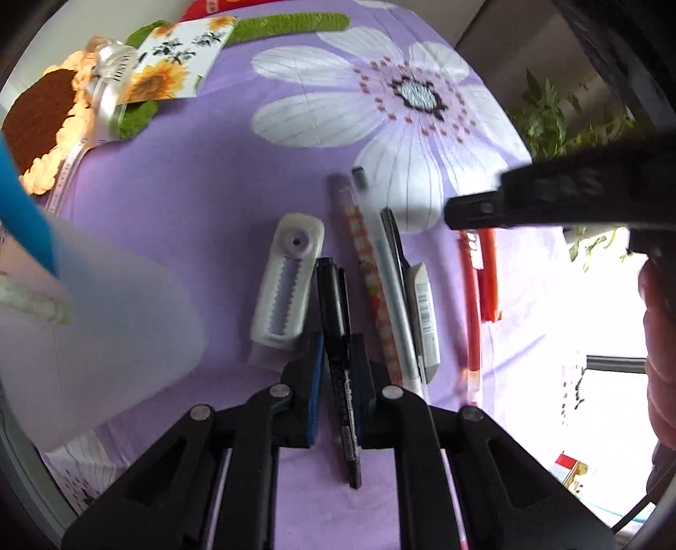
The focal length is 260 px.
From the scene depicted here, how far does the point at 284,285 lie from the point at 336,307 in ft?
0.081

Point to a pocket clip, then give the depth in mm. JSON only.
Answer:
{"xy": [344, 303], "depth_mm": 114}

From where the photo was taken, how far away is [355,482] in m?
0.108

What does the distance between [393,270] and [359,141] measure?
3.20 inches

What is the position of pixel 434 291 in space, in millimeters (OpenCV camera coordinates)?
(51, 8, 134)

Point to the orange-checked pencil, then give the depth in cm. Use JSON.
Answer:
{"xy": [372, 287], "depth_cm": 12.1}

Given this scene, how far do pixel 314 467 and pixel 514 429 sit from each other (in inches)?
5.58

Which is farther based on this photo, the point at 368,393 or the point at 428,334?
the point at 428,334

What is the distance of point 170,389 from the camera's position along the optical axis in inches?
4.12

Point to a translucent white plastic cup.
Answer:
(97,338)

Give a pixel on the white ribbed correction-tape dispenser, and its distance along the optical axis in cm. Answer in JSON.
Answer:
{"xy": [287, 287], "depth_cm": 11.2}

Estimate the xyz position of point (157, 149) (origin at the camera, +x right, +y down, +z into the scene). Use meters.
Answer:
(-0.114, -0.079, 0.119)

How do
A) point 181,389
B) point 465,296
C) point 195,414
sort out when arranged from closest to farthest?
1. point 195,414
2. point 181,389
3. point 465,296

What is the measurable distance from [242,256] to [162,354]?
0.068 meters

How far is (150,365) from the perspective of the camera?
0.104 metres

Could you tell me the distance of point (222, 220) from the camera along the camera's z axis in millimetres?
121

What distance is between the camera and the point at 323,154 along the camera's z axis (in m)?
0.134

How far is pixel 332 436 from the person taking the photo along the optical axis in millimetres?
115

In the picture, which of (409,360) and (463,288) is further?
(463,288)

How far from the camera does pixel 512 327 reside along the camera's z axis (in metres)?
0.140

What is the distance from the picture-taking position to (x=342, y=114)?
0.461ft
